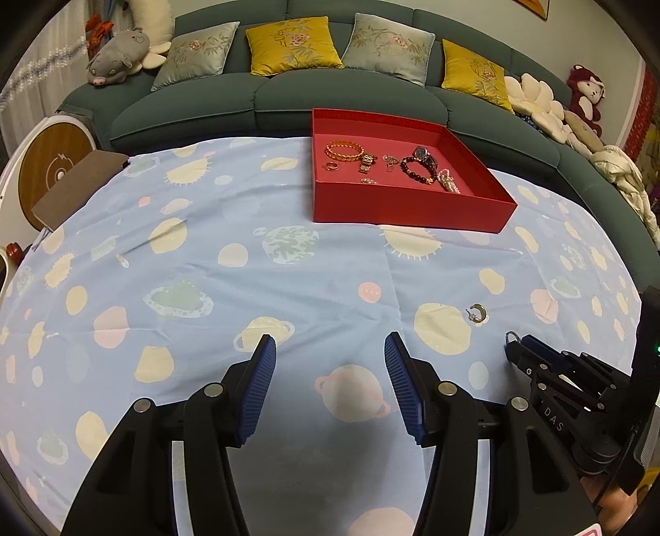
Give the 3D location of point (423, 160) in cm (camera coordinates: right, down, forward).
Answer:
(14.7, -18.7, 36.0)

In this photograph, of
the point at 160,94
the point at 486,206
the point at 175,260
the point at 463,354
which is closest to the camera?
the point at 463,354

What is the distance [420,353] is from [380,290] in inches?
2.46

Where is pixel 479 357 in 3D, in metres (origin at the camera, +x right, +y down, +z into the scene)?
(0.123, 0.067, 0.180)

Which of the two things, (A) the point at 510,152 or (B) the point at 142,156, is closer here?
(B) the point at 142,156

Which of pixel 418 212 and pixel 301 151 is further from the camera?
pixel 301 151

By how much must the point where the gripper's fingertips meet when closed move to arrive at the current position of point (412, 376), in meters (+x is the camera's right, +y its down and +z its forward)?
(0.029, 0.001, -0.046)

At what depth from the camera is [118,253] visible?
212mm

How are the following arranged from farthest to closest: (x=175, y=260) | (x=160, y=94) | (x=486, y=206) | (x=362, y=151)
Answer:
(x=160, y=94) → (x=362, y=151) → (x=486, y=206) → (x=175, y=260)

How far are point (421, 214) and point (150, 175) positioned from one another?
39.2 centimetres

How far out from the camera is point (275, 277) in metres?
0.213

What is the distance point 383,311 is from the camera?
0.661ft

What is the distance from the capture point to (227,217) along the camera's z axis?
0.253 m

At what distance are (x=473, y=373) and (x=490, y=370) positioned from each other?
0.019 meters

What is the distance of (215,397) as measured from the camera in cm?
7.1

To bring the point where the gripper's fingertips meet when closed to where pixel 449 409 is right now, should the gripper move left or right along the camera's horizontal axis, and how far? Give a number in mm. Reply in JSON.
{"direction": "right", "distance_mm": 38}

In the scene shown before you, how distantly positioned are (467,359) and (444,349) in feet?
0.074

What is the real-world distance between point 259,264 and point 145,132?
1.003 meters

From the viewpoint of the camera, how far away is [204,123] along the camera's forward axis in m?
0.725

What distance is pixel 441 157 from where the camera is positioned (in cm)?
38.8

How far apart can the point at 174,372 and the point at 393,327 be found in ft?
0.553

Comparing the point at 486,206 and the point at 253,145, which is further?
the point at 253,145

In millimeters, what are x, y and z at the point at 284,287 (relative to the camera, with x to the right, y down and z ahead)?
(-38, 9, 208)

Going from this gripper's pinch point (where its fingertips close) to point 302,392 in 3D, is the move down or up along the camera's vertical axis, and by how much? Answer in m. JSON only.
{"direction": "down", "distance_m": 0.043}

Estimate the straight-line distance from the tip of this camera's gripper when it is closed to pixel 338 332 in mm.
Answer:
58

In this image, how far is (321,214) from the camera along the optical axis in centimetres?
24.4

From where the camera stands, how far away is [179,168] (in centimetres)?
31.0
